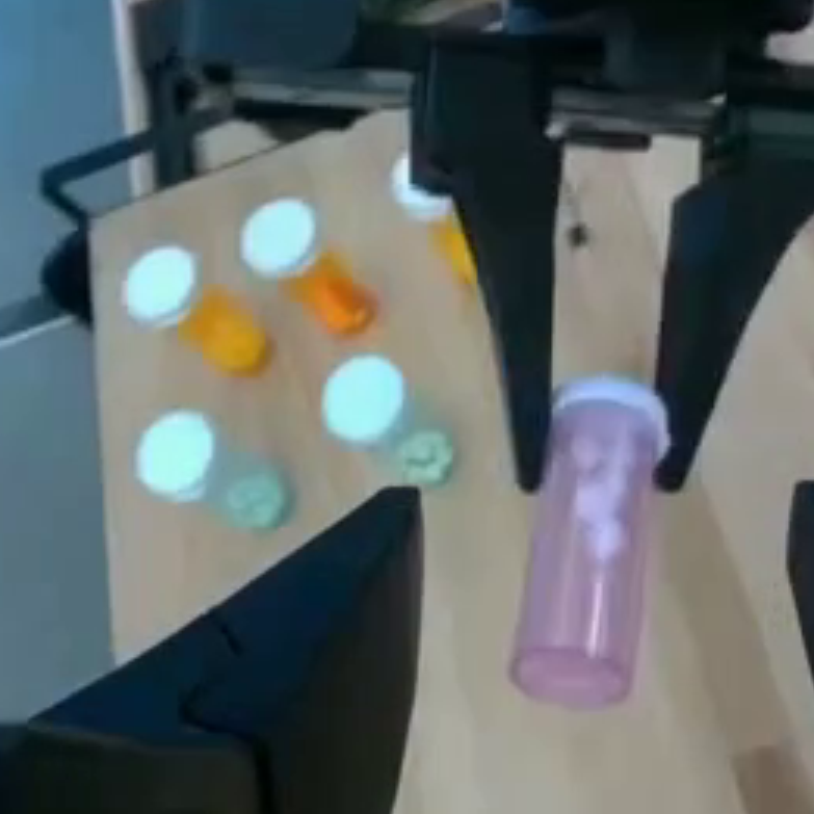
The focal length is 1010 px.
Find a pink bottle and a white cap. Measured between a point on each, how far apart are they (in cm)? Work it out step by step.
Pink bottle: pixel (609, 419), depth ≈ 20.3 cm
White cap: pixel (366, 382), depth ≈ 30.3 cm
Difference across the image ≈ 6.3 cm
Depth difference = 30.3 − 20.3 = 10.0 cm
Straight-line distance = √(difference across the image² + depth difference²) = √(6.3² + 10.0²) = 11.8 cm
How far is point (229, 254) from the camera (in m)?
0.41
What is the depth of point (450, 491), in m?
0.35
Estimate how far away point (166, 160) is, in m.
0.60
